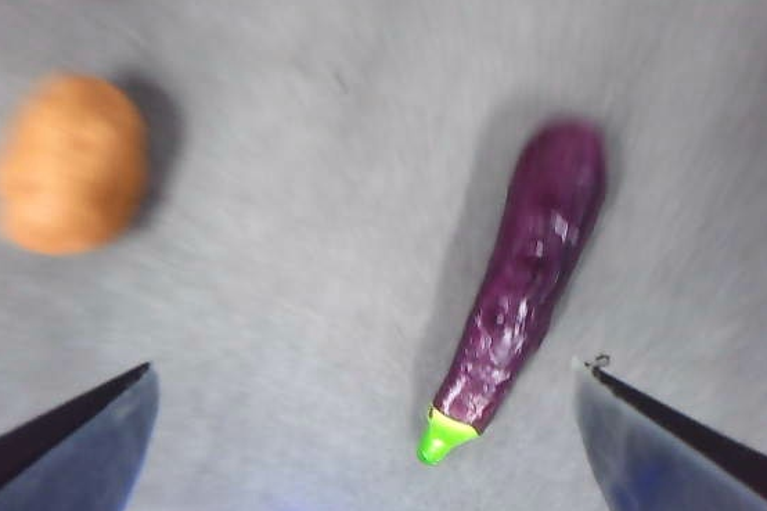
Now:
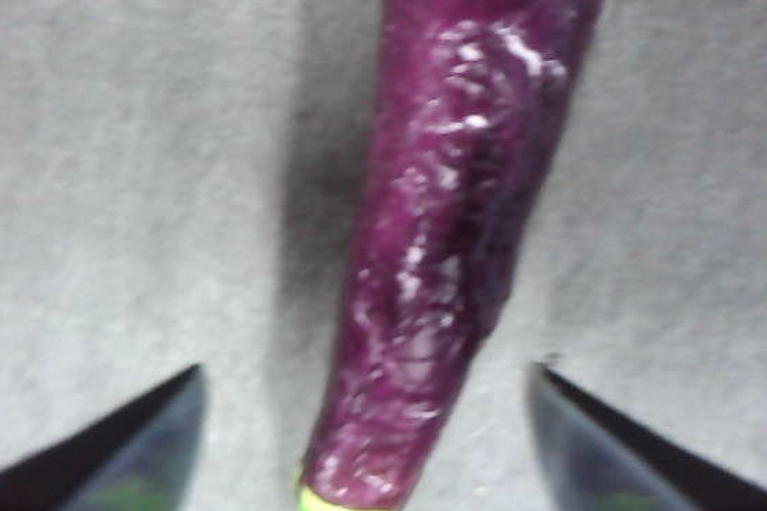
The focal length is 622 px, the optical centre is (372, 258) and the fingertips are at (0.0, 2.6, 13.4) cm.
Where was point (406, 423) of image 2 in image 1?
[492, 380]
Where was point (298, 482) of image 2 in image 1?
[429, 410]
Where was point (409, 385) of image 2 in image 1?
[496, 360]
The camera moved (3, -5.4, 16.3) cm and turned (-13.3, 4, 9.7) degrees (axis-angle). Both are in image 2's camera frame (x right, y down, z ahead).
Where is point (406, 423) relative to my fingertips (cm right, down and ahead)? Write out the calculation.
Match in image 1: (492, 380)
Lens distortion: small
With the camera's turn undone = (492, 380) rotated by (13.3, -4, -9.7) degrees = (452, 216)
Parallax in y = 216 - 423 = -207 px
Pixels from centre = 216 - 258 = -42 px
Depth = (focal length × move down - pixels from centre × move ahead) / parallax = (622 × (-5.4) - (-42) × 16.3) / (-207) = (-3358.8 - (-684.6)) / (-207) = -2674.2 / (-207) = 12.9 cm
Right of the camera = (x - centre x) × depth / focal length = (406 - 372) × 12.9 / 622 = 0.7 cm
Down from the camera = (y - centre y) × depth / focal length = (423 - 258) × 12.9 / 622 = 3.4 cm
Offset = (right, down, depth) - fingertips = (0.7, 3.4, 12.9) - (0.0, 2.6, 13.4) = (0.7, 0.8, -0.5) cm
Between the fingers? yes
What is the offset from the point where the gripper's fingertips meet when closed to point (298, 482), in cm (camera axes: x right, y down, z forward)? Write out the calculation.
Match in image 1: (429, 410)
Lens distortion: small
With the camera's turn undone = (429, 410) rotated by (13.3, -4, -9.7) degrees = (396, 255)
Parallax in y = 255 - 482 = -227 px
Pixels from centre = 255 - 258 = -3 px
Depth = (focal length × move down - pixels from centre × move ahead) / parallax = (622 × (-5.4) - (-3) × 16.3) / (-227) = (-3358.8 - (-48.9)) / (-227) = -3309.9 / (-227) = 14.6 cm
Right of the camera = (x - centre x) × depth / focal length = (298 - 372) × 14.6 / 622 = -1.7 cm
Down from the camera = (y - centre y) × depth / focal length = (482 - 258) × 14.6 / 622 = 5.3 cm
Offset = (right, down, depth) - fingertips = (-1.7, 5.3, 14.6) - (0.0, 2.6, 13.4) = (-1.7, 2.7, 1.2) cm
Between the fingers? no
